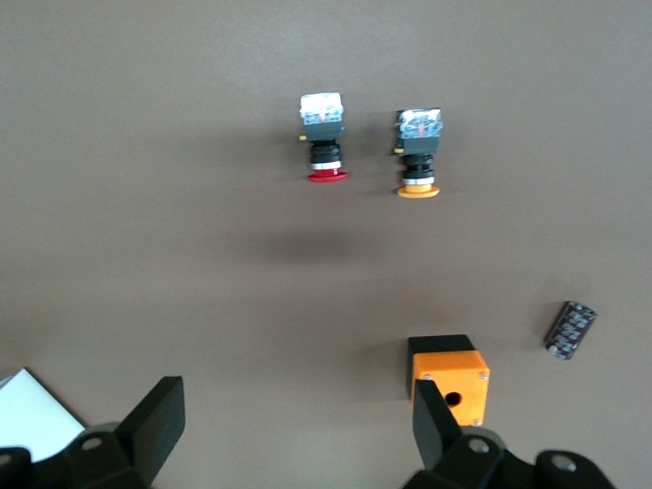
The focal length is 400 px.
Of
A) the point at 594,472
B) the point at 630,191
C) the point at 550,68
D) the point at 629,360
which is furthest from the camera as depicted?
the point at 629,360

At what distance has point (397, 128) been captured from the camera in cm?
36.8

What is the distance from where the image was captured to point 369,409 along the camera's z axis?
50.2cm

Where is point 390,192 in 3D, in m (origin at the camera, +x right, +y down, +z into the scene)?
(0.063, -0.055, 0.399)

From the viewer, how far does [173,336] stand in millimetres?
454

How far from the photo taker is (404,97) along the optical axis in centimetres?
36.6

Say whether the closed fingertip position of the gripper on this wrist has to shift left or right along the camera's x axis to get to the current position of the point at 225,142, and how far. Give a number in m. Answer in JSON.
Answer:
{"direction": "left", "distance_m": 0.088}

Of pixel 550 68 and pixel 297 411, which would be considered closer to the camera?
pixel 550 68

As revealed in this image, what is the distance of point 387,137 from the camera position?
379 mm

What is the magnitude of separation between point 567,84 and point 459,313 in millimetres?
256

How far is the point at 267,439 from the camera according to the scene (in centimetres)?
51.6

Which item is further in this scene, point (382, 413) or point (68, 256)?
point (382, 413)

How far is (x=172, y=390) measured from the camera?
5.43 inches

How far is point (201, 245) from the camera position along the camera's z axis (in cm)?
41.4

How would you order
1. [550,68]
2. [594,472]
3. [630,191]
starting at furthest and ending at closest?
[630,191] → [550,68] → [594,472]

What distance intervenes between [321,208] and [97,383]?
1.150 feet

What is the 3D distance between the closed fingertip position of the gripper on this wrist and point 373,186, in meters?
0.268

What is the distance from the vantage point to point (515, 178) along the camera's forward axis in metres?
0.398

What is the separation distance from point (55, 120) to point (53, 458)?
361 millimetres

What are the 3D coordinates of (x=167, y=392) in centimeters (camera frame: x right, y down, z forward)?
(-5.5, 5.0, 13.5)

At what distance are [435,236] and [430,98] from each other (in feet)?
0.458

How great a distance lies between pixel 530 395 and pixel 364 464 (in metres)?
0.238

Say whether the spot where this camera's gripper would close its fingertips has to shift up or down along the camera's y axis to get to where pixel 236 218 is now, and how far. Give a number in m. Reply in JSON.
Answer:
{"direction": "up", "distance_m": 0.088}

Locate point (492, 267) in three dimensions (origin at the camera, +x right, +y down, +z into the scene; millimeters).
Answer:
(181, 24, 434)

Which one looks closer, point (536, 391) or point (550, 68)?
point (550, 68)

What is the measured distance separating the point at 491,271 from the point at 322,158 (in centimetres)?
22.8

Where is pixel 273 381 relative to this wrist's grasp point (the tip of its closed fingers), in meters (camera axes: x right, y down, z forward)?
(-0.057, 0.106, 0.318)
